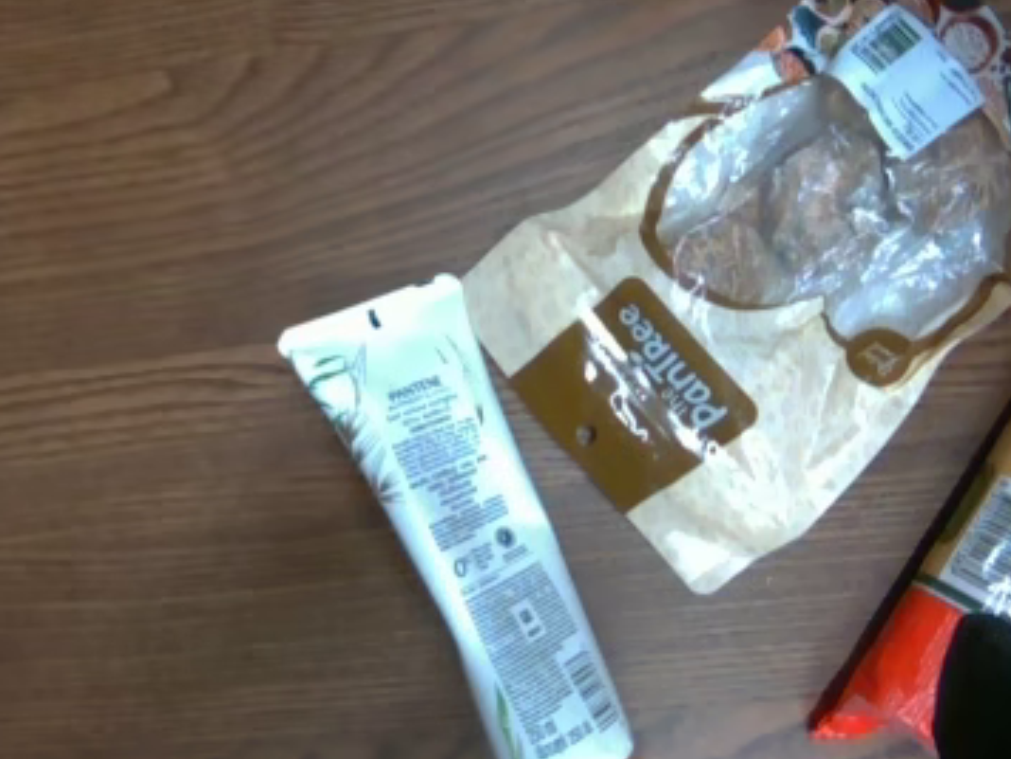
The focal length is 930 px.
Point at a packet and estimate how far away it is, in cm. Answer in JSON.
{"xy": [722, 316], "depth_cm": 33.5}
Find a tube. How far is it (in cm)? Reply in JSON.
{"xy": [387, 359], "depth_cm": 34.5}
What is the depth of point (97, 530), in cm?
37.8
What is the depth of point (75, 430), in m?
0.38
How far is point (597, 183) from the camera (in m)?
0.38
